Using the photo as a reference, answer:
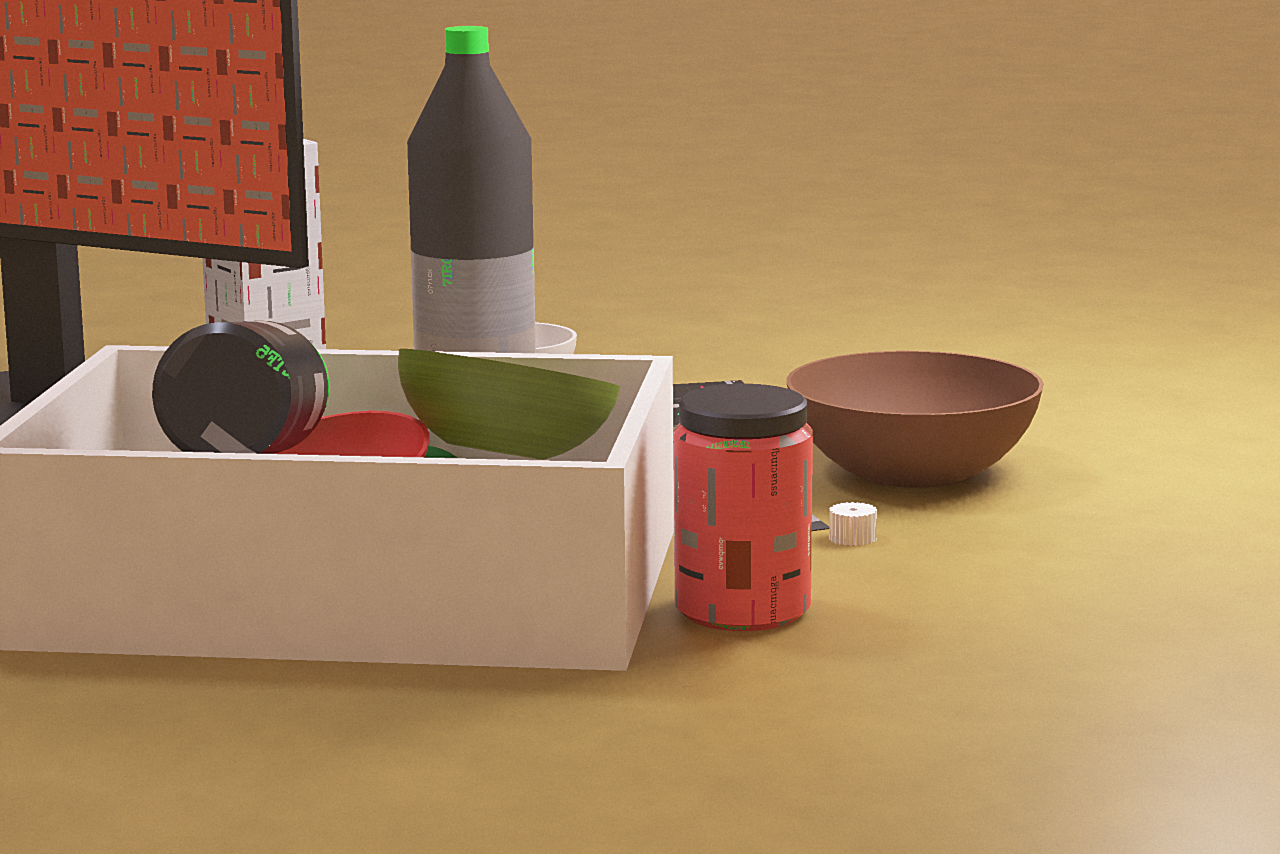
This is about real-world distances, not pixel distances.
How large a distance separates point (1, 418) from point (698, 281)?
29.31 inches

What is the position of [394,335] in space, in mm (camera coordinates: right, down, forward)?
(-214, -80, 2292)

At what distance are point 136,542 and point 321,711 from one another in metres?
0.161

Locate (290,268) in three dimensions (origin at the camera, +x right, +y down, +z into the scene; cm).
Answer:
(-27.0, -12.2, 202.8)

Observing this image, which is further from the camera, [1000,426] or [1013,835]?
[1000,426]

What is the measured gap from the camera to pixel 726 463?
1525 mm

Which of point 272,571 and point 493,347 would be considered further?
point 493,347

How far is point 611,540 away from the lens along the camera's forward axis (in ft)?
4.842

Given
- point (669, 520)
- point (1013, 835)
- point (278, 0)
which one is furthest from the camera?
point (278, 0)

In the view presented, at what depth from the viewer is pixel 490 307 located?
1854 millimetres

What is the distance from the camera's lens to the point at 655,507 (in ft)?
5.348

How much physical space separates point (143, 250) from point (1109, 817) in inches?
36.91

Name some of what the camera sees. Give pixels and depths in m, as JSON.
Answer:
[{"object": "bottle", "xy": [471, 210], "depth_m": 1.833}, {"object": "bowl", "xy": [503, 403], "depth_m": 1.579}]

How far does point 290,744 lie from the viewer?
139.4cm

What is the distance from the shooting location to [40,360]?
202.4 centimetres

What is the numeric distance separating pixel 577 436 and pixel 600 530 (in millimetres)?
153

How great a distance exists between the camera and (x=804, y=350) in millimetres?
2226

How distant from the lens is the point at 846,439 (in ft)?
5.910
